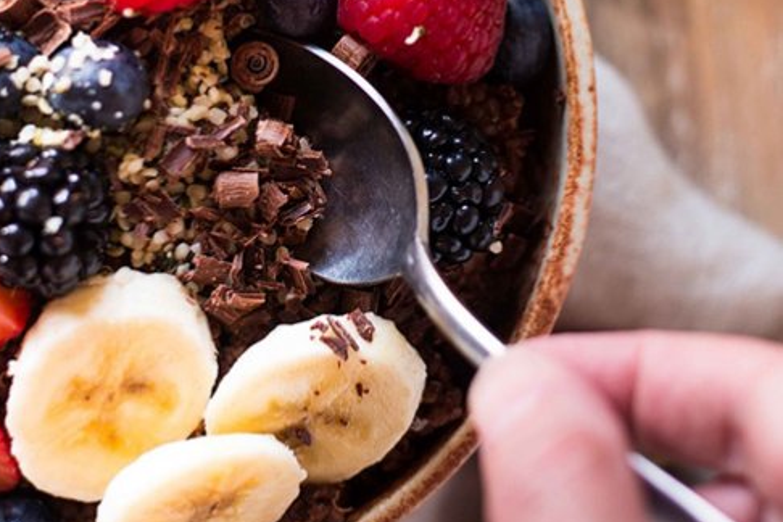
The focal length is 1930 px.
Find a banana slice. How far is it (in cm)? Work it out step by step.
Position in the image: (108, 381)
Edge pixels: (28, 477), (184, 290)
Size in the image = √((184 - 28)² + (477 - 290)²) = 244 px
Actual size ≈ 3.3 cm
Depth = focal length · actual size / size in the image = 1930 · 3.3 / 244 = 26.1 cm
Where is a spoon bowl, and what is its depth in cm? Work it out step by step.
Position in the image: (358, 168)
Edge pixels: (319, 49), (387, 281)
Size in the image = √((387 - 319)² + (281 - 49)²) = 242 px
Actual size ≈ 3.4 cm
Depth = focal length · actual size / size in the image = 1930 · 3.4 / 242 = 27.1 cm
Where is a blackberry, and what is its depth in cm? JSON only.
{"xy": [26, 215], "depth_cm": 25.1}
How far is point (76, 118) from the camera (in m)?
0.257
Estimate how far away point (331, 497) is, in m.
0.277
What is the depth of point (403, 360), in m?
0.270
